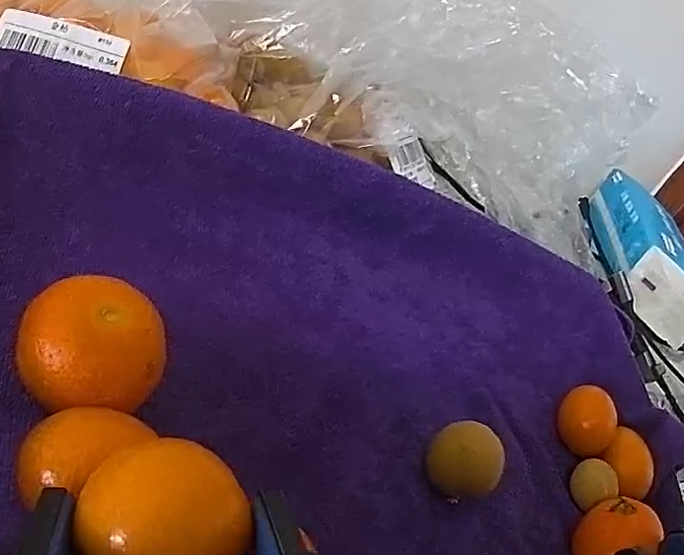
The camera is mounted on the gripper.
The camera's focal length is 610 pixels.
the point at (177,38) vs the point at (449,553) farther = The point at (177,38).
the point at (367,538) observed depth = 174 mm.
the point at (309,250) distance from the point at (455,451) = 100 mm.
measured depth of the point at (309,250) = 249 mm.
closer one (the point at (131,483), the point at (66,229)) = The point at (131,483).
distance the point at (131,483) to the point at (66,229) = 112 mm.
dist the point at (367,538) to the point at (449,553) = 36 mm.
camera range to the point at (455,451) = 200 mm.
